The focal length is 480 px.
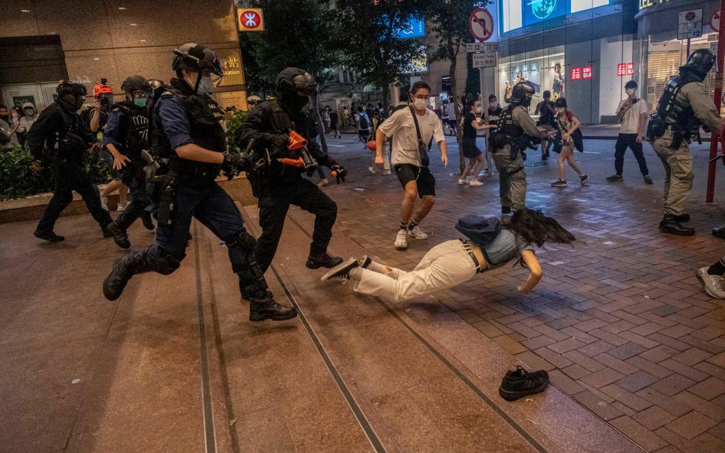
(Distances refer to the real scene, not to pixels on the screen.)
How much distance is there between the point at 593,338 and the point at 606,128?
722 inches

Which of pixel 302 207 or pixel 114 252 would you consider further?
pixel 114 252

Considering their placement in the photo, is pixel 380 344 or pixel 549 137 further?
pixel 549 137

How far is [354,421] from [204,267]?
3186 mm

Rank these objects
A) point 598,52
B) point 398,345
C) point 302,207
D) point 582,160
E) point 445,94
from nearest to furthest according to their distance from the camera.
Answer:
point 398,345 < point 302,207 < point 582,160 < point 598,52 < point 445,94

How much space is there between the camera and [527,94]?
628 cm

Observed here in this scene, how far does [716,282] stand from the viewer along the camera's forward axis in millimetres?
3785

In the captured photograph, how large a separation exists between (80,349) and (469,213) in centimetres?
534

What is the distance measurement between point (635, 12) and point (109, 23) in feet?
65.1

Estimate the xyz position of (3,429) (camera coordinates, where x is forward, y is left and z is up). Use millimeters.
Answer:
(2635, 1989, -1123)

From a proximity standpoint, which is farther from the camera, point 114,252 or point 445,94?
point 445,94

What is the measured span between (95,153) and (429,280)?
297 inches

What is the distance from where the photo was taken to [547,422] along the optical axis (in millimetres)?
2461

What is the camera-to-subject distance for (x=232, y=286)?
4.58 metres

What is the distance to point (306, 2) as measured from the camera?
57.6 ft

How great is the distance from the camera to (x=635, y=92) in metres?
8.87

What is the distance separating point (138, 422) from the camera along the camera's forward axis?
263 centimetres

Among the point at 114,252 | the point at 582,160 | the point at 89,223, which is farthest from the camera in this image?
the point at 582,160

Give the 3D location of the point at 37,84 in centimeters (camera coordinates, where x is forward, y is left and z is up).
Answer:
(1323, 904, 395)

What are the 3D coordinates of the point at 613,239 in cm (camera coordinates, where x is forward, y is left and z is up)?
(538, -284, -15)

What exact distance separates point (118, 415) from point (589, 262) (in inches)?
166

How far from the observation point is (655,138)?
5.52 m

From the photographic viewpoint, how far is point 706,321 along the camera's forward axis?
341 centimetres
